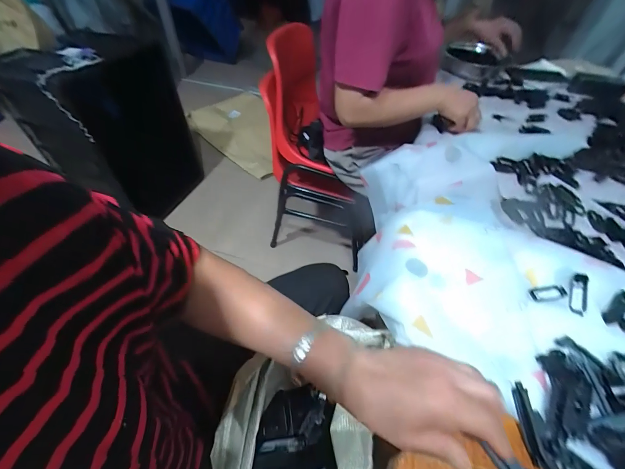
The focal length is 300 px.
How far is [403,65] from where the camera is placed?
2.030ft

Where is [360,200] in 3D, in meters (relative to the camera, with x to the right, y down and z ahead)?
(0.150, -0.107, 0.936)

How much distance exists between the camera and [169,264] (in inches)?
11.10

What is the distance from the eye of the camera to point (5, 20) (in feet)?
4.160

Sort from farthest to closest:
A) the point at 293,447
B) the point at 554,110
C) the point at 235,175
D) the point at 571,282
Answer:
the point at 235,175
the point at 554,110
the point at 293,447
the point at 571,282

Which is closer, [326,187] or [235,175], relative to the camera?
[326,187]

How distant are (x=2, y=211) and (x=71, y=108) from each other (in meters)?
0.882

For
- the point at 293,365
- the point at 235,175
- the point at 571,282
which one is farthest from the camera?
the point at 235,175

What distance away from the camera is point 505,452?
0.225 m

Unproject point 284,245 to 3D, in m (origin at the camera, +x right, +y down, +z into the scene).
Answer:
(-0.118, 0.046, 1.246)

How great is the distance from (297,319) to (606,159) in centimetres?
72.0

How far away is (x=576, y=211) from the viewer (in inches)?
20.17

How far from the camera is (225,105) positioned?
1667 mm

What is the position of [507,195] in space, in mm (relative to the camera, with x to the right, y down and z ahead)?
(352, -71, 535)

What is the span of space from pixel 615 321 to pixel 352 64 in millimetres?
635

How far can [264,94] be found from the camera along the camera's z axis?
0.906 m

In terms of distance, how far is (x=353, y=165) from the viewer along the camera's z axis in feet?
2.541

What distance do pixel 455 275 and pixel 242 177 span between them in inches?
47.60

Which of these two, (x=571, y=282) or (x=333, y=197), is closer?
(x=571, y=282)

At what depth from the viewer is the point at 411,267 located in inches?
16.71

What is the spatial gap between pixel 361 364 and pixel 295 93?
99.9 centimetres

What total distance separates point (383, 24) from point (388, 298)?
19.90 inches

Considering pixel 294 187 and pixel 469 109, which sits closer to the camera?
pixel 469 109
